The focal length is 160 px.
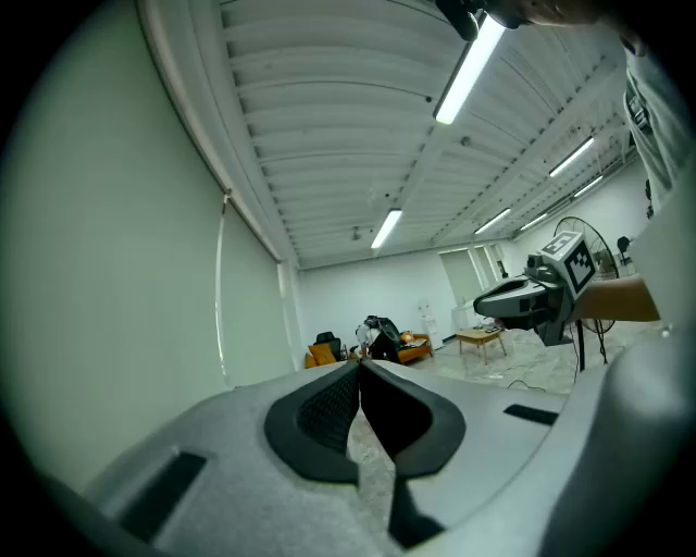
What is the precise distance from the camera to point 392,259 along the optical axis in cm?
432.5

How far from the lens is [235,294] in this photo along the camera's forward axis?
4.149 ft

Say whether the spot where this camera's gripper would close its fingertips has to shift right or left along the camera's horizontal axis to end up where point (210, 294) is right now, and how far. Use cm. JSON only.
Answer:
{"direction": "left", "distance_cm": 98.6}

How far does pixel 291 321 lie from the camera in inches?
104.49

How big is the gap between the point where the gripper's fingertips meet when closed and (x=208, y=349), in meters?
1.169

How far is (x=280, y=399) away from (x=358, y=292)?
12.758 ft

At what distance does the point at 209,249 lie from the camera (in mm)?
957

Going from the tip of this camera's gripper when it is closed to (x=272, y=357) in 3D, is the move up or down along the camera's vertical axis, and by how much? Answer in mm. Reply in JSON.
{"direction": "down", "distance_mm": 877}

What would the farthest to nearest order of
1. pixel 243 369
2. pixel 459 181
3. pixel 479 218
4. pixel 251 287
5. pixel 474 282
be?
pixel 474 282 → pixel 479 218 → pixel 459 181 → pixel 251 287 → pixel 243 369

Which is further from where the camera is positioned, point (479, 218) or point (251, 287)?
point (479, 218)

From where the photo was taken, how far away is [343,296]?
12.616ft

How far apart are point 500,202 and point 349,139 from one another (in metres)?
3.958

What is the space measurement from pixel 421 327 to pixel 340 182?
3.702 metres

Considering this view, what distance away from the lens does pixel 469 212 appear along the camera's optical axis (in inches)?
122.86

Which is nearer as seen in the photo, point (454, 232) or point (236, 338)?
point (236, 338)

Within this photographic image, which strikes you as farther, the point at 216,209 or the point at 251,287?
the point at 251,287

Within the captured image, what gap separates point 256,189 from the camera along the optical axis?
4.838ft

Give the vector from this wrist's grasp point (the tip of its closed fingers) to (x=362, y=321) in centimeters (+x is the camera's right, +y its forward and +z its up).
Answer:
(19.3, 365.2, -93.8)

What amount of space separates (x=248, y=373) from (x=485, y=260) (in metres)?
6.644

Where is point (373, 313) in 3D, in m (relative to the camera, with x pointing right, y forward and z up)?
(0.464, 3.847, -0.829)

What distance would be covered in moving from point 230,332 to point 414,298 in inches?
156.05

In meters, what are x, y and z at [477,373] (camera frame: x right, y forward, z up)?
(1.813, 1.874, -1.388)

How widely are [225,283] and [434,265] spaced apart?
477.1cm

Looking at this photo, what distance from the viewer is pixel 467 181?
2.260 meters

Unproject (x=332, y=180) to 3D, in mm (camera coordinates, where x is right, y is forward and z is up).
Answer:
(-273, 1864, 1240)

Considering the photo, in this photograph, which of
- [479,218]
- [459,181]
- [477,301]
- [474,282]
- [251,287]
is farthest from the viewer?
[474,282]

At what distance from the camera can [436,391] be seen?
0.061 metres
